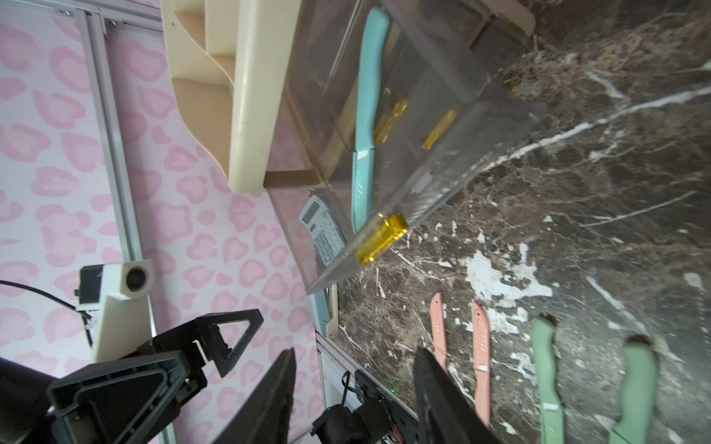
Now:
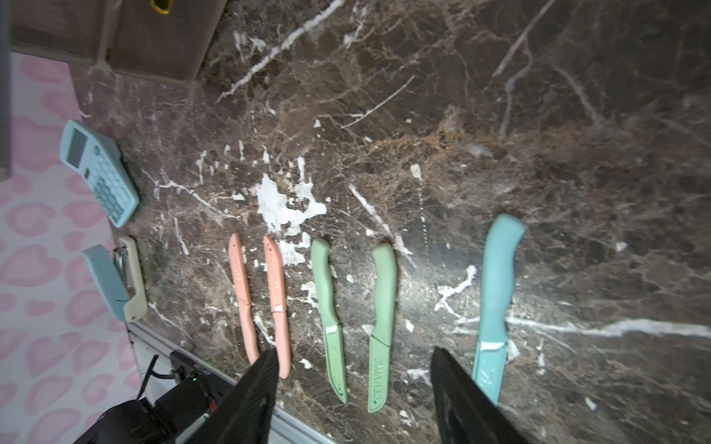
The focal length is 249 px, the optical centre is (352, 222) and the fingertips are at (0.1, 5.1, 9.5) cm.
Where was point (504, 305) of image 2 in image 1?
out of view
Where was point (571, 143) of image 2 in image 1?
out of view
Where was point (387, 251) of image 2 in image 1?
[646, 352]
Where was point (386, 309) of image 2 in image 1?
[640, 410]
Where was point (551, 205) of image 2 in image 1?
out of view
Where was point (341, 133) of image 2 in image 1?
[579, 230]
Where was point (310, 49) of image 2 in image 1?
[545, 160]
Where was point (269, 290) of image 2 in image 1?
[473, 349]
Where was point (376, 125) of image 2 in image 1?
[631, 229]
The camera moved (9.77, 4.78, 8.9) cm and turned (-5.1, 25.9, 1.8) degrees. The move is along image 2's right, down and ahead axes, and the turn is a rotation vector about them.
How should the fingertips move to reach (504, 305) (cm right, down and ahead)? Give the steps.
Match in image 1: out of view, so can't triangulate
Depth ~ 16.8 cm
Right of the camera ~ 10.2 cm
Down from the camera ~ 5.2 cm
From the fingertips = (right, down, depth) - fingertips = (10.2, 5.2, 16.8) - (0.1, 5.1, 9.5) = (10.1, 0.1, 7.3) cm
Would the fingertips close on that exact spot? no
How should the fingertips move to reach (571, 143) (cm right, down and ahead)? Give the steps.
Match in image 1: out of view, so can't triangulate
Depth ~ 14.0 cm
Right of the camera ~ 12.3 cm
Down from the camera ~ -4.2 cm
From the fingertips = (right, down, depth) - fingertips = (12.3, -4.2, 14.0) - (0.1, 5.1, 9.5) = (12.2, -9.3, 4.5) cm
Would the fingertips close on that exact spot? no
